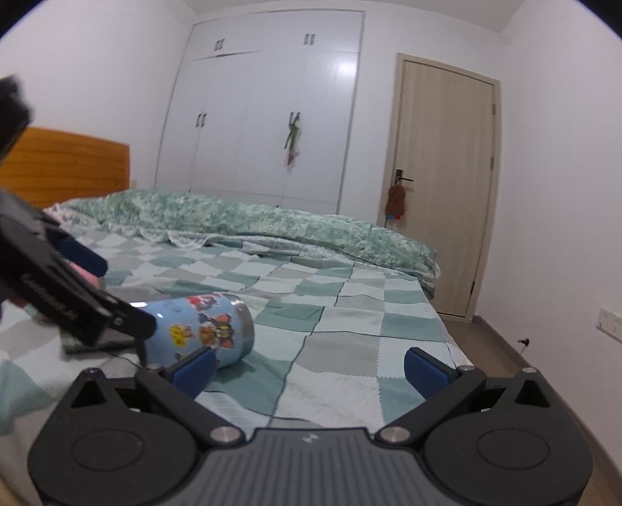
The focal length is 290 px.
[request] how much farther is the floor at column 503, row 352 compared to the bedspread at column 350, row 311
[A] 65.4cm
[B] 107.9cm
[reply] B
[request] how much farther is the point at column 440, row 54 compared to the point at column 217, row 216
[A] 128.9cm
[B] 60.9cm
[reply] B
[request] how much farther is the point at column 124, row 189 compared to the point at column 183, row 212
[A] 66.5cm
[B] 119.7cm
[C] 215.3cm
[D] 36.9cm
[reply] A
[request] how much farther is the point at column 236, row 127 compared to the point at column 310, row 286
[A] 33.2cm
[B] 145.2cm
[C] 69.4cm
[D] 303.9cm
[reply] B
